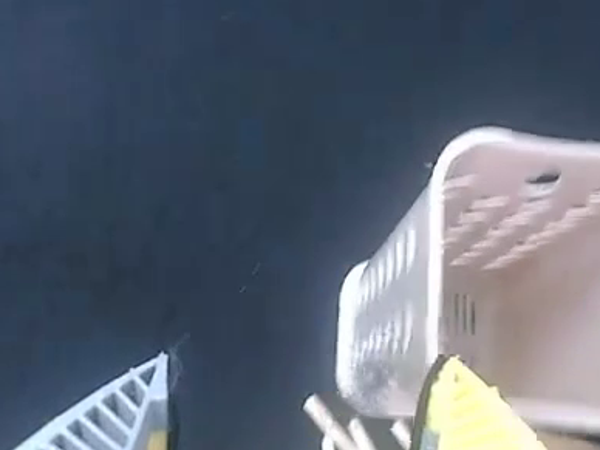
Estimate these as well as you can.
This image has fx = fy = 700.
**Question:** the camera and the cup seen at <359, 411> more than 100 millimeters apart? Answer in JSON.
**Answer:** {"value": null}

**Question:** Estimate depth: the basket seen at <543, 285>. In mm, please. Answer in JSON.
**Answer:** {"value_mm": 299}

